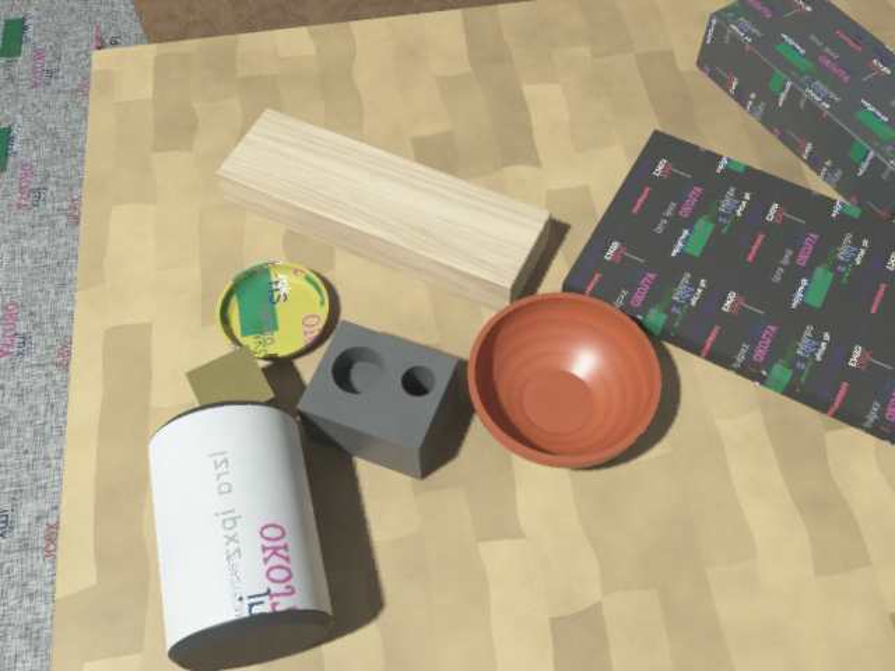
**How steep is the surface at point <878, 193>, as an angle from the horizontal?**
approximately 90°

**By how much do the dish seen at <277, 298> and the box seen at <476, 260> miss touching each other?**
approximately 2.8 cm

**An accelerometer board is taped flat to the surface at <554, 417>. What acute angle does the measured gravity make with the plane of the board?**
approximately 90°

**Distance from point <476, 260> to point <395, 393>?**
approximately 10.0 cm

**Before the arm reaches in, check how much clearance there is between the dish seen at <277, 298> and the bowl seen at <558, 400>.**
approximately 9.2 cm

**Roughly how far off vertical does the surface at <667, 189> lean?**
approximately 90°

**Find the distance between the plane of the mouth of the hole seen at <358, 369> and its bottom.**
approximately 1.7 cm

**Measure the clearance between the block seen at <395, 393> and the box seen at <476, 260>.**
approximately 5.8 cm

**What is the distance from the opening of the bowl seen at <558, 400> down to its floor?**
approximately 3.3 cm

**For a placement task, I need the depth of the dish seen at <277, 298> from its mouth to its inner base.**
approximately 0.9 cm

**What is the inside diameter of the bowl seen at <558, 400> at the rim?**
approximately 9.5 cm

